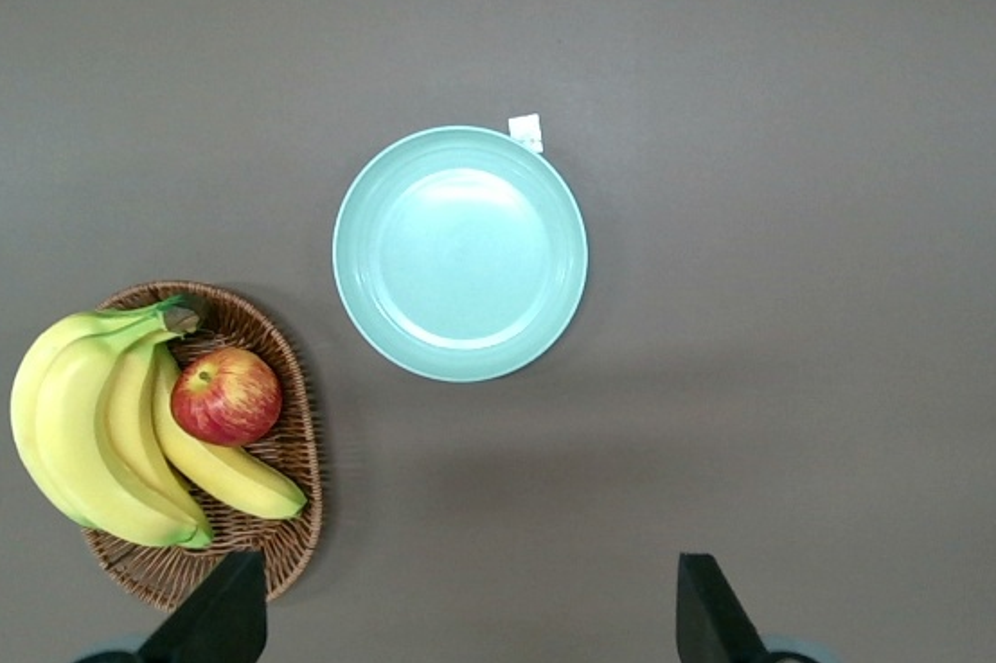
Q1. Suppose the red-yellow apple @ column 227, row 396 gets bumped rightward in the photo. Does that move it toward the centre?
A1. yes

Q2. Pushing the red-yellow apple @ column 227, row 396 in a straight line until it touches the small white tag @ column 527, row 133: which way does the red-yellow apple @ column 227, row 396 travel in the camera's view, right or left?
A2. right

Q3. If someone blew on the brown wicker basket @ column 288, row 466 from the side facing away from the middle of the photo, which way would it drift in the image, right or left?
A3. right

